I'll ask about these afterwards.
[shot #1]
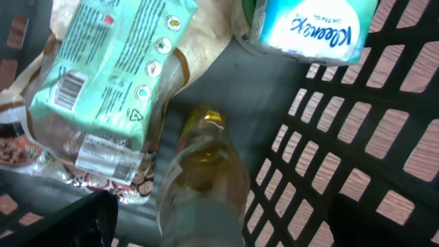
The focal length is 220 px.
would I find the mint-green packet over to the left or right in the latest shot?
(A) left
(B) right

A

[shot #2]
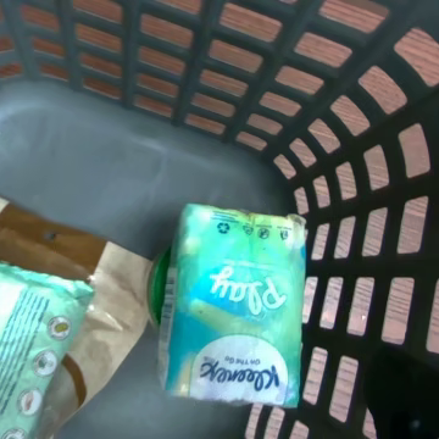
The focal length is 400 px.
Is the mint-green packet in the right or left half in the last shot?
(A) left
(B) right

A

